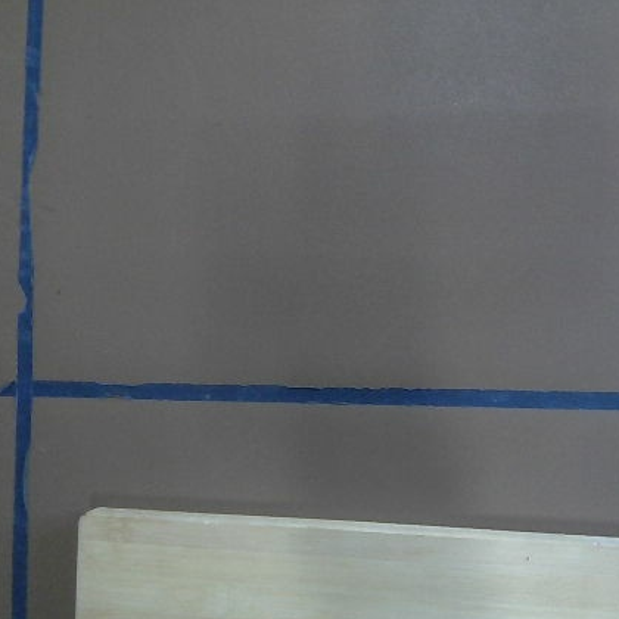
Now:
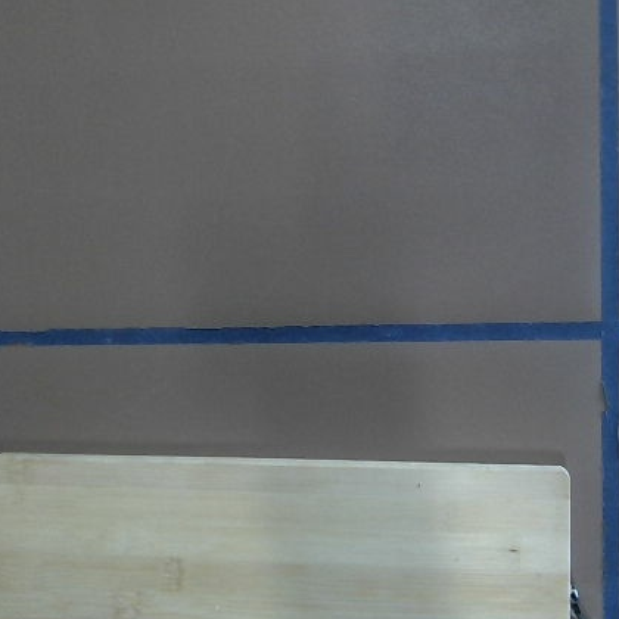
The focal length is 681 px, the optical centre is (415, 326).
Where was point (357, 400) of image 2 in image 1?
[461, 466]
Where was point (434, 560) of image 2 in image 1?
out of view
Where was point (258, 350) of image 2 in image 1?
[360, 411]
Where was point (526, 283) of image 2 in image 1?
out of view
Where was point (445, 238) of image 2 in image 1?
[555, 303]
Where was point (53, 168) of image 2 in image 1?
[154, 221]
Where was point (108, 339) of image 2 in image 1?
[207, 396]
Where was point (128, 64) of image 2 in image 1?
[233, 116]
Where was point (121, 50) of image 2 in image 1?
[225, 103]
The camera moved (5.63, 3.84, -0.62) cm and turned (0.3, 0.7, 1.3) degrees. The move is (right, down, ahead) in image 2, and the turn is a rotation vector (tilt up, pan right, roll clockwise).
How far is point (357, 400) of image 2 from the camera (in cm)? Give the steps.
Same point in image 1: (461, 466)
Lens distortion: small
With the camera's turn undone = (461, 466) rotated by (-0.3, -0.7, -1.3) degrees = (456, 469)
Parallax in x = 456 - 357 = 99 px
Pixels from centre = 456 - 415 = 41 px
Depth = (focal length * move right - pixels from centre * move ahead) / parallax = (681 * 5.63 - 41 * (-0.62)) / 99 = (3834.03 - (-25.42)) / 99 = 3859.45 / 99 = 39.0 cm
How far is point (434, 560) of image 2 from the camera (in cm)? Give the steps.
Same point in image 1: out of view, so can't triangulate
Depth: about 37.2 cm
